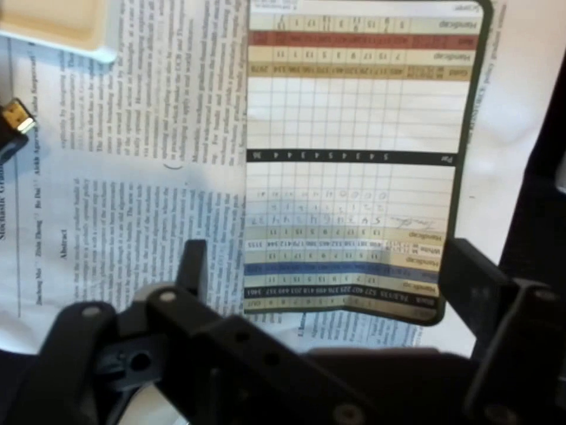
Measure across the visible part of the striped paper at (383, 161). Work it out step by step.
Real span ≈ 10.6 cm
Endpoints: (246, 159), (463, 163)
Span in the image = √((463 - 246)² + (163 - 159)²) = 217 px
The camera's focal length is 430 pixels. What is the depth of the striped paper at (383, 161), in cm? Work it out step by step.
Depth = focal length · real span / span in the image = 430 · 10.6 / 217 = 21.0 cm
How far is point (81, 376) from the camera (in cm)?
8.6
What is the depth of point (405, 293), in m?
0.23
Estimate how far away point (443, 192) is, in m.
0.21
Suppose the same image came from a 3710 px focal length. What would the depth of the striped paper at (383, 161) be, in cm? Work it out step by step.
Depth = focal length · real span / span in the image = 3710 · 10.6 / 217 = 181.2 cm
